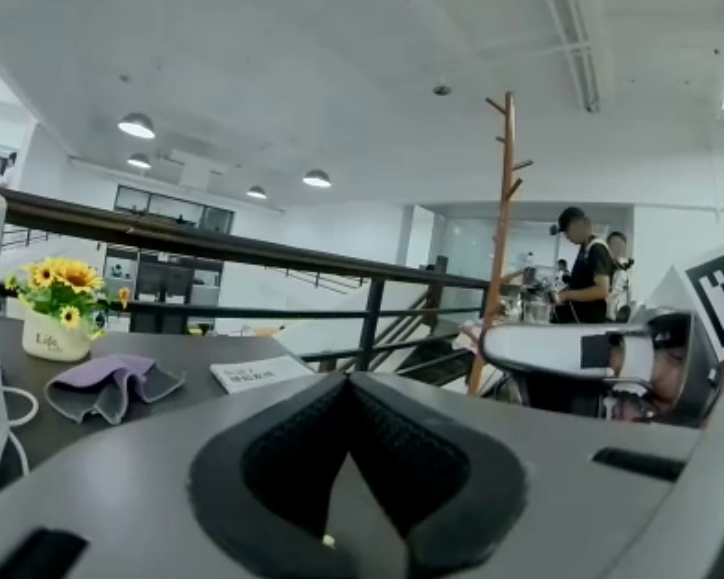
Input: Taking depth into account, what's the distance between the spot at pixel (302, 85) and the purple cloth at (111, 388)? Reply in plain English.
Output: About 14 ft.
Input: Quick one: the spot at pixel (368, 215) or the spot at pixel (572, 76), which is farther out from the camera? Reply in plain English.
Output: The spot at pixel (368, 215), I'd say.
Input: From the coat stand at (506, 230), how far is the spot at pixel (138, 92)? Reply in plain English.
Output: I'd say 17 ft.
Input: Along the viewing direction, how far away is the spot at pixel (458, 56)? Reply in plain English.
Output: That's 8 ft.
